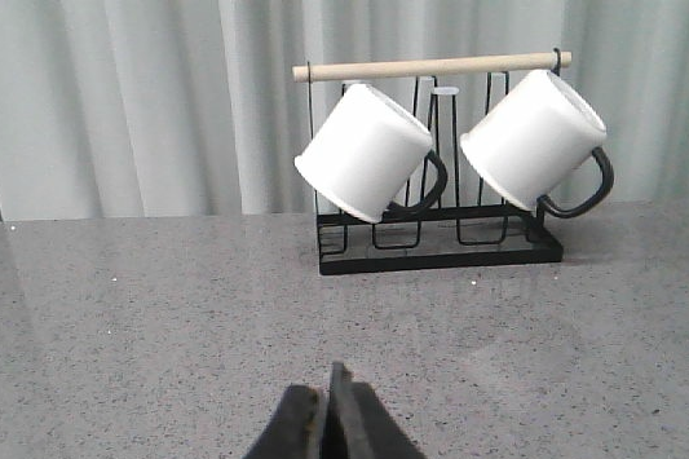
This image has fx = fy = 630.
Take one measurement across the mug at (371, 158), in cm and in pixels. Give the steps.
Actual span ≈ 12.3 cm
Opposite edges: (325, 123), (432, 204)
Apparent span = √((432 − 325)² + (204 − 123)²) = 134 px
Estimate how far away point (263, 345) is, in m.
0.487
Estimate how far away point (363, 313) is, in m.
0.525
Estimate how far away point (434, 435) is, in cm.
38.2
